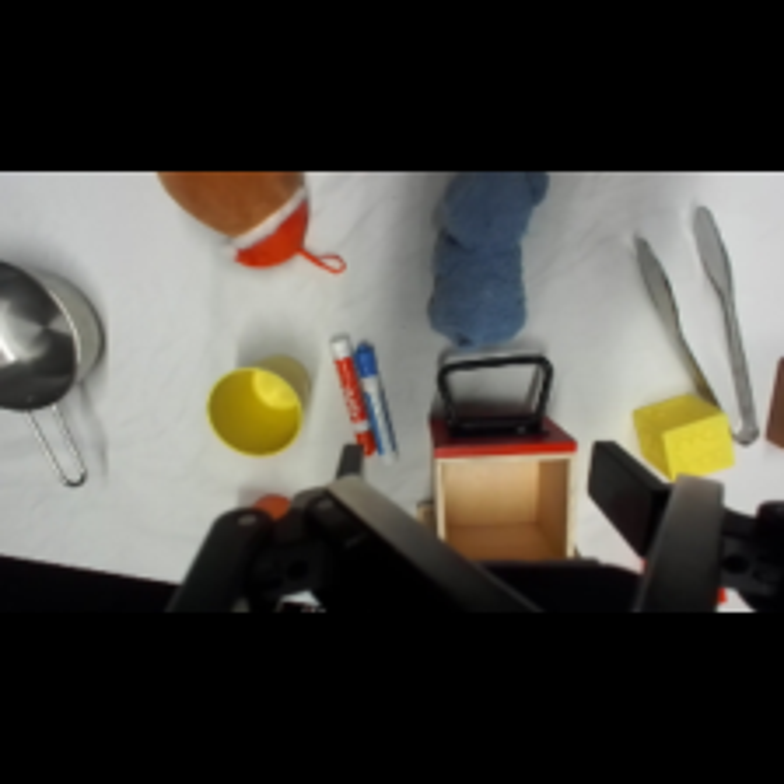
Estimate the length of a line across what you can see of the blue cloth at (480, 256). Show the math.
True size ≈ 6.9 cm
Edge pixels: (436, 248), (518, 263)
Size in pixels = √((518 - 436)² + (263 - 248)²) = 83 px
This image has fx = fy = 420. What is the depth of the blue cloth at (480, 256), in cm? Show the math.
Depth = focal length × true size / size in pixels = 420 × 6.9 / 83 = 34.9 cm
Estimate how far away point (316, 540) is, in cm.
10.4
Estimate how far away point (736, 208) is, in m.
0.369
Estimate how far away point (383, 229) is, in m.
0.380
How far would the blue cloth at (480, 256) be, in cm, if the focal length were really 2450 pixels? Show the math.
Depth = focal length × true size / size in pixels = 2450 × 6.9 / 83 = 203.7 cm
